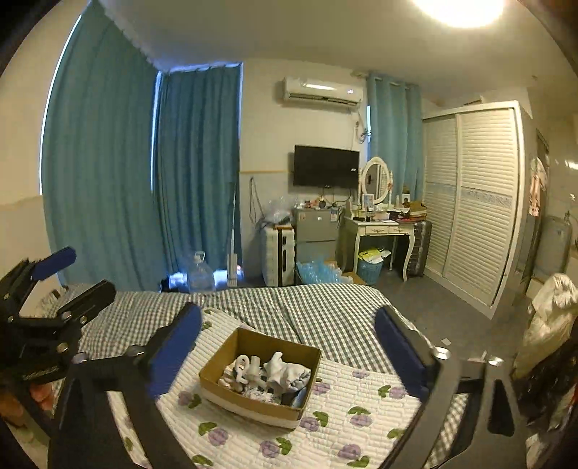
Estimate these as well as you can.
So how much further back is pixel 474,187 than the open cardboard box seen at 216,364, then? I need it in feet. Digits only. Answer "absent" if you can't see it. 3.8
Does this frame include the white dressing table? Return a boolean. True
Roughly how far is pixel 333,395 from pixel 403,264 in the actual scene? I need it in feet. Digits only. 7.4
Locate the wall-mounted television with one point. Answer "absent" if you can't see it. 325,166
Point to the grey-and-white checked bedspread. Answer "absent" if you can't see it. 307,307
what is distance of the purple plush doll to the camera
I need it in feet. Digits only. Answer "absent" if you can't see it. absent
Is it more than 4 feet from the camera to pixel 169,227? Return a boolean. True
